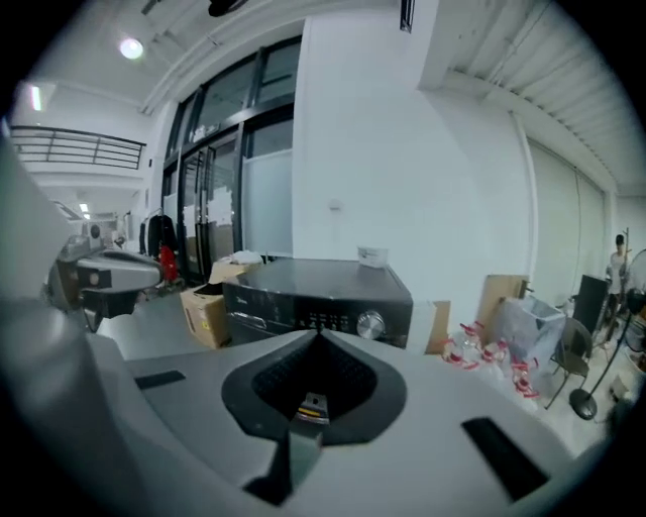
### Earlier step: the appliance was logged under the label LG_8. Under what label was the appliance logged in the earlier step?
The appliance was logged under the label LG_8.

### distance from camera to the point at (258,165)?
roughly 6 feet

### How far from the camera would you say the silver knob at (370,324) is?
roughly 1 foot

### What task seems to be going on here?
A robot seems to be positioned in front of a boxy appliance, possibly to operate it, but the exact task isn't clear.

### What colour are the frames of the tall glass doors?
Black or dark grey

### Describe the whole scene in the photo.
A fisheye view shows a large white indoor space with tall dark-framed glass doors, with pale robot parts in the foreground. A dark boxy appliance with a round knob sits in the middle, near an open cardboard box. On the right are clear bottles with red parts, a chair and a person in the background.

